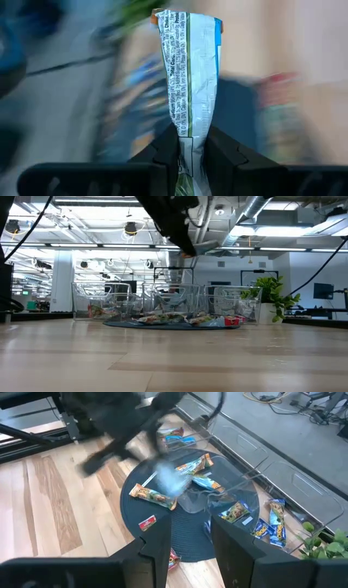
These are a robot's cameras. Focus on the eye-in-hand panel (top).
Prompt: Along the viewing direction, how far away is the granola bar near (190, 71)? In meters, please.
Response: Close to 0.089 m.

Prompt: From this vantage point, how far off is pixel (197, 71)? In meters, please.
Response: Its depth is about 0.088 m.

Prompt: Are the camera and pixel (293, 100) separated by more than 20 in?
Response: No.

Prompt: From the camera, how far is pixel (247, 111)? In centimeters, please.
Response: The depth is 26.4 cm.

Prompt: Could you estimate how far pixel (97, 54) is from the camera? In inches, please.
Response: Around 17.3 in.

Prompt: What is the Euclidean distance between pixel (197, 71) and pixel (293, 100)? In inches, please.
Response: They're about 8.6 in apart.

